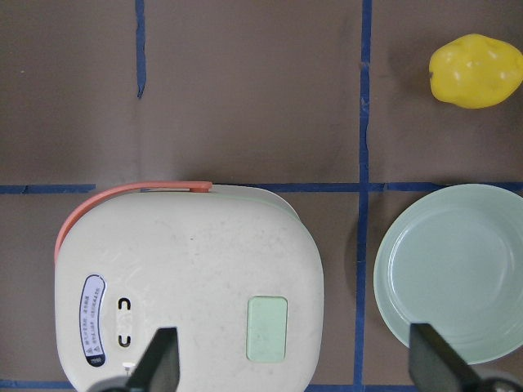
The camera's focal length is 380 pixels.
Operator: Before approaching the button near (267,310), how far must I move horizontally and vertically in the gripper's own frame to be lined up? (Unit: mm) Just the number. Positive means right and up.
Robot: (-10, -24)
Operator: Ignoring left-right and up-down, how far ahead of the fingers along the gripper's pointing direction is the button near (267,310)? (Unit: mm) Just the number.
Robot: 85
